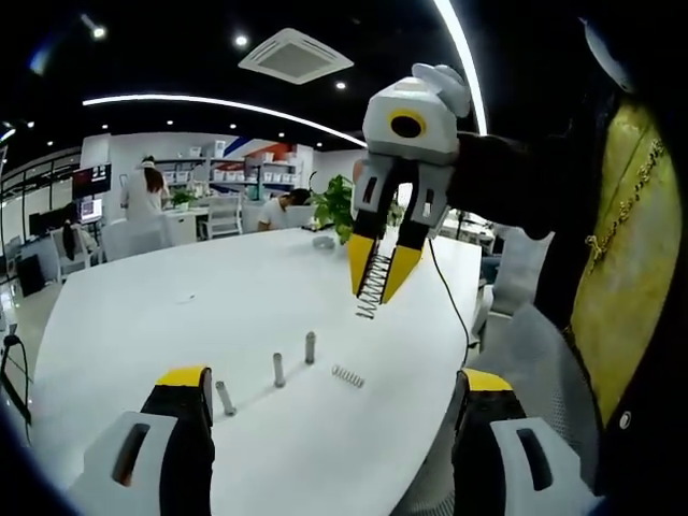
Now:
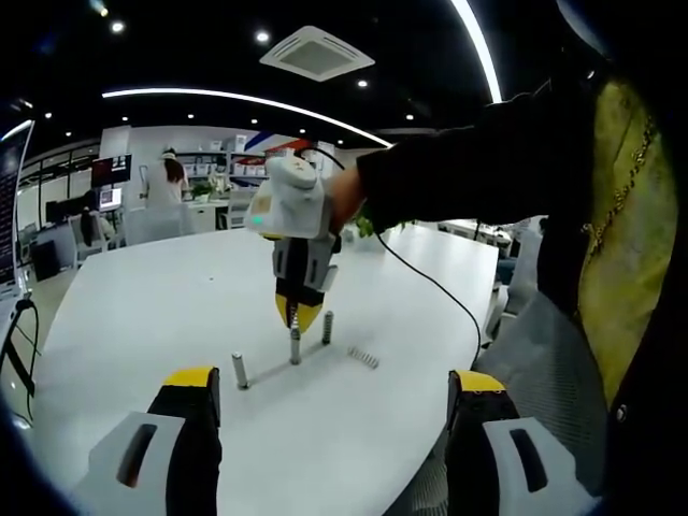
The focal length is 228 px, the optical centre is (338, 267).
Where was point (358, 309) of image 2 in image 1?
[341, 323]
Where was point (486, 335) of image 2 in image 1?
[473, 336]
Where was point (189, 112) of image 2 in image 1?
[168, 118]
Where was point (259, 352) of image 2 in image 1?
[243, 375]
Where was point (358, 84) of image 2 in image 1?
[336, 86]
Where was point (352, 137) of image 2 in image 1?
[330, 139]
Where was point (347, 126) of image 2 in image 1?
[325, 128]
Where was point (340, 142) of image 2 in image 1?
[319, 145]
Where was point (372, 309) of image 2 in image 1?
[355, 322]
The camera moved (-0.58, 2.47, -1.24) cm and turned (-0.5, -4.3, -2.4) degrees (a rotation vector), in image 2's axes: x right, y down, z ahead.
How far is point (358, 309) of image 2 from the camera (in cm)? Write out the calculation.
In image 1: (341, 323)
Lens distortion: small
With the camera's turn undone = (341, 323) rotated by (0.5, 4.3, 2.4) degrees = (356, 322)
Shift in y = 322 - 309 = 13 px
Pixels from centre = 322 - 267 = 55 px
Depth = (focal length × move down - pixels from centre × move ahead) / shift = (228 × 2.47 - 55 × (-1.24)) / 13 = (563.16 - (-68.2)) / 13 = 631.36 / 13 = 48.6 cm
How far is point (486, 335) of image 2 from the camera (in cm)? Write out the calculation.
In image 1: (473, 336)
Lens distortion: too large to triangulate
Depth by eye ≈ 93.5 cm
